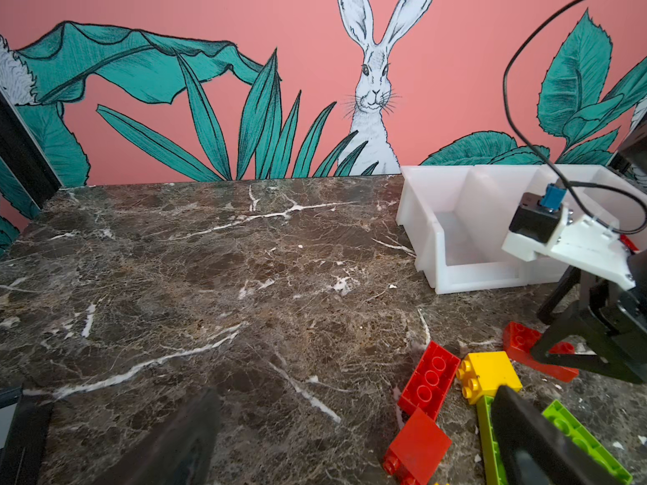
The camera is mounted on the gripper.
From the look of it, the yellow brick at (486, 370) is 10.1 inches from the camera.
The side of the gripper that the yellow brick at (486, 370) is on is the right.
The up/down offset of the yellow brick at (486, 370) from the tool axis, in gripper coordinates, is 4.9 inches down.
